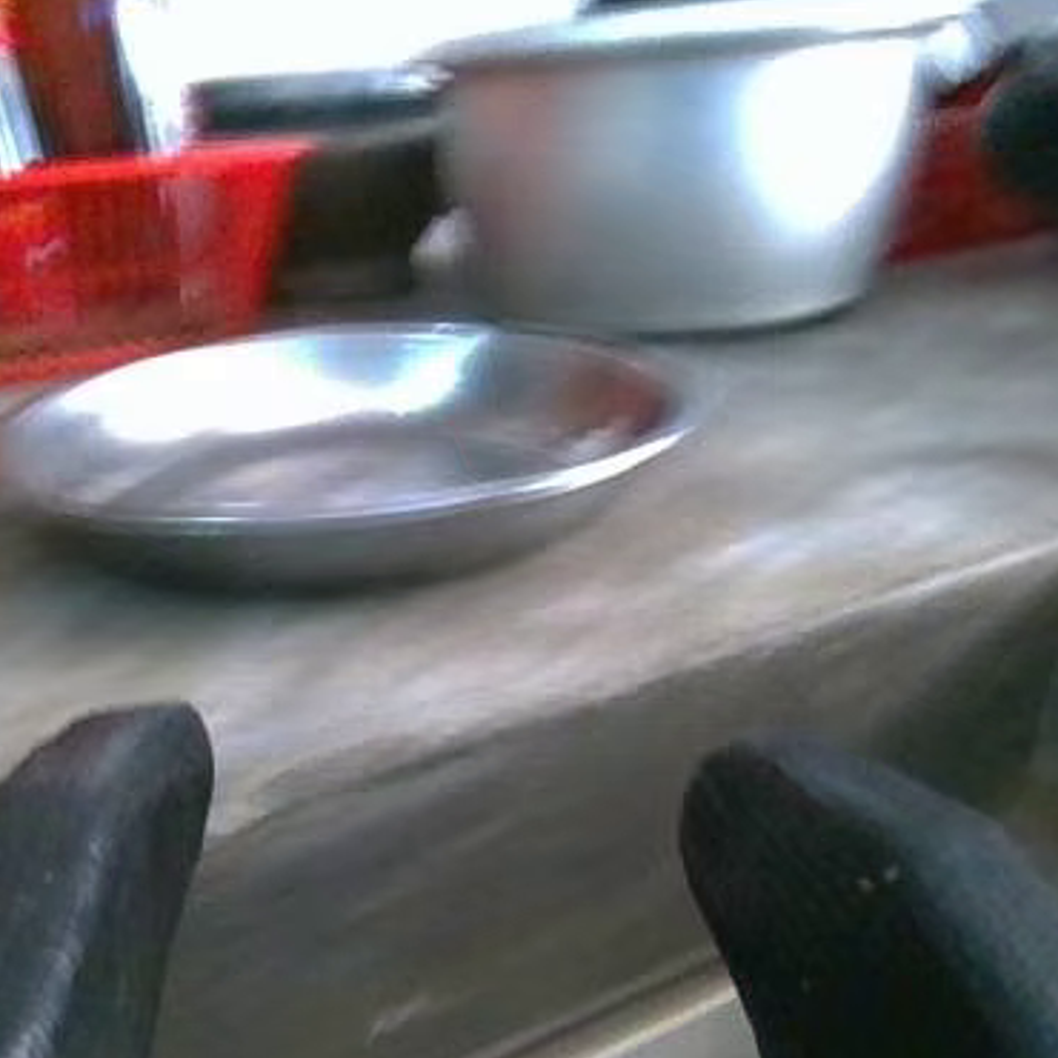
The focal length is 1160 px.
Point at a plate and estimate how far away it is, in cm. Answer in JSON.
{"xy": [333, 456], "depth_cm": 34.5}
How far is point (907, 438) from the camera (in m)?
0.35
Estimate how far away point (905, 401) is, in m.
0.39
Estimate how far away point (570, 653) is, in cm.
23.5
